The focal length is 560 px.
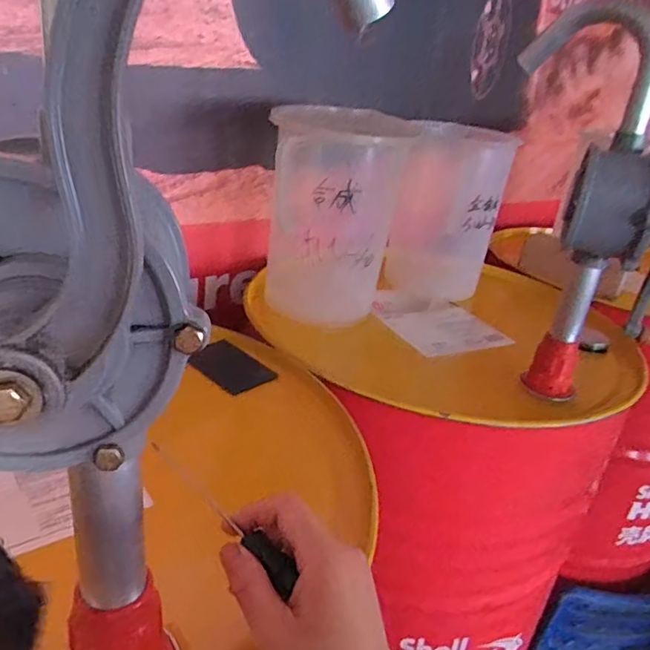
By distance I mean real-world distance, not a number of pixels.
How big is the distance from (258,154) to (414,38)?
19.13 inches

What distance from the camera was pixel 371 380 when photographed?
0.840 m

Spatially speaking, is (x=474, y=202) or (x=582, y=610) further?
(x=582, y=610)

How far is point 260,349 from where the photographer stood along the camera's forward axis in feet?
2.150

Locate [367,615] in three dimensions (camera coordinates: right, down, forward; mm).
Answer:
(23, 160, 306)

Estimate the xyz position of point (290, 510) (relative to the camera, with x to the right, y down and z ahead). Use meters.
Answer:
(-0.020, 0.108, 0.323)

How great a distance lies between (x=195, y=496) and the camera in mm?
531

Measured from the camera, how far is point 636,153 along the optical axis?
21.07 inches

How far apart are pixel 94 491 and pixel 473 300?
0.861 meters

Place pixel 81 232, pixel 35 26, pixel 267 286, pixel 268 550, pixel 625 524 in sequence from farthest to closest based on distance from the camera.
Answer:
1. pixel 625 524
2. pixel 267 286
3. pixel 35 26
4. pixel 268 550
5. pixel 81 232

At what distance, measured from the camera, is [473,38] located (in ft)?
3.615

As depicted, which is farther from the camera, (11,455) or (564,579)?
(564,579)

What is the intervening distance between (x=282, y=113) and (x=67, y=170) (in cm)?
63.9

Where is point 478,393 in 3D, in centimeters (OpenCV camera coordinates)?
(21.4, 9.6, 77.6)

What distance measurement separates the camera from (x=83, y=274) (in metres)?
0.148

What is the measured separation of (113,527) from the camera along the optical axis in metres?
0.257

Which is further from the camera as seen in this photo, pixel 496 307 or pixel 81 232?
pixel 496 307

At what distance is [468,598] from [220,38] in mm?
845

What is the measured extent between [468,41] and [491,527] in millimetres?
908

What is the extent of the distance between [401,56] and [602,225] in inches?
28.72

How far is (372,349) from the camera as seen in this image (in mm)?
832

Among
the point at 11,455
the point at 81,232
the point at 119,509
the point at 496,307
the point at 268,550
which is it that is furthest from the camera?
the point at 496,307

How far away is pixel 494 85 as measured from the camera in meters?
1.243
